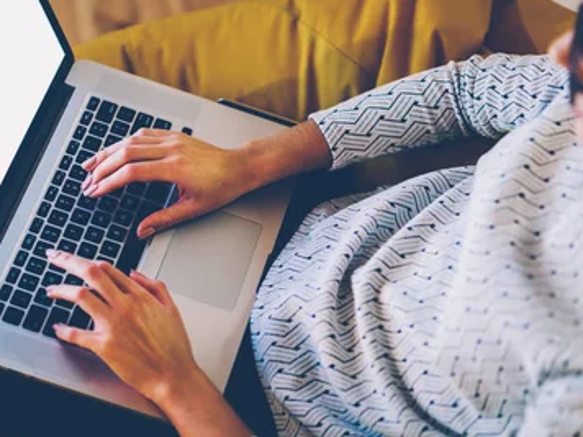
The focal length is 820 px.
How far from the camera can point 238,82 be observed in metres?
1.22

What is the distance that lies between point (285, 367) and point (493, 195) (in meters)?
0.30

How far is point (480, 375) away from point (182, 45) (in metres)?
0.71

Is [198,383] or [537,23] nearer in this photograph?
[198,383]

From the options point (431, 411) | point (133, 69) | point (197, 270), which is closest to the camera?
point (431, 411)

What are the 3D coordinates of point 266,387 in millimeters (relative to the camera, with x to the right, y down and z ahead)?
(-29, 191, 931)

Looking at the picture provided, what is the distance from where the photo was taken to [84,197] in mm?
986

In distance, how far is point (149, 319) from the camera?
85cm

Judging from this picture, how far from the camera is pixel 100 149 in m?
1.03

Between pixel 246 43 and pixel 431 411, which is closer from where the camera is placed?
pixel 431 411

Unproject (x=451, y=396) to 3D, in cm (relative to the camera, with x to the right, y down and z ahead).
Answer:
(15, 17, 79)

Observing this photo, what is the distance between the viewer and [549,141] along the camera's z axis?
80 centimetres

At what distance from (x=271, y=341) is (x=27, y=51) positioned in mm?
446

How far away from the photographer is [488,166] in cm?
83

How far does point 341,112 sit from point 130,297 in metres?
0.37

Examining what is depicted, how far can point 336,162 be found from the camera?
3.42 feet

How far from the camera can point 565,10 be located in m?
1.25

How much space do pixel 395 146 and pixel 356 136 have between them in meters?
0.06

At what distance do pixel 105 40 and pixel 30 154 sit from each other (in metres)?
0.28

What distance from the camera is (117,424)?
0.92 m

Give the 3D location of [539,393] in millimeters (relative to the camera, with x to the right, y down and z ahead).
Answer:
(209, 147, 688)

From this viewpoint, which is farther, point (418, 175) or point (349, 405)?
point (418, 175)

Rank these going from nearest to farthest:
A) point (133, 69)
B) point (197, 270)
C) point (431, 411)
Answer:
point (431, 411) → point (197, 270) → point (133, 69)
